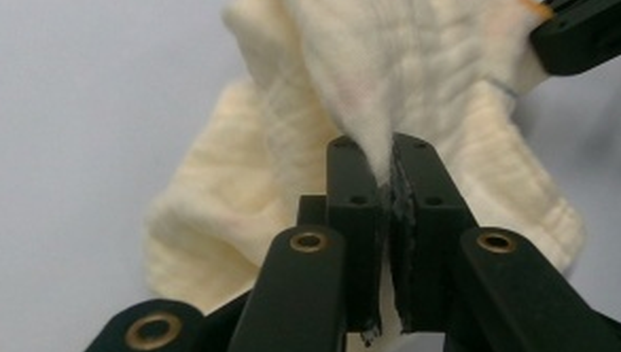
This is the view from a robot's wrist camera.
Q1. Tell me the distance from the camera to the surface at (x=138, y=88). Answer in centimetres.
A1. Along the camera's viewing axis, the surface at (x=138, y=88) is 21.7 cm out.

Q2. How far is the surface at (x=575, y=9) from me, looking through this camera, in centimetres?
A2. In this image, the depth of the surface at (x=575, y=9) is roughly 15.5 cm.

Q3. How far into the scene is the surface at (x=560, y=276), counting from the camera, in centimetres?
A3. From the lens, the surface at (x=560, y=276) is about 6.4 cm away.

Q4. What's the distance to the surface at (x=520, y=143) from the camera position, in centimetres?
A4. The surface at (x=520, y=143) has a depth from the camera of 14.8 cm.

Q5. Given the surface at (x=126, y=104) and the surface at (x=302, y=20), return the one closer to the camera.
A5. In the comparison between the surface at (x=126, y=104) and the surface at (x=302, y=20), the closer to the camera is the surface at (x=302, y=20).

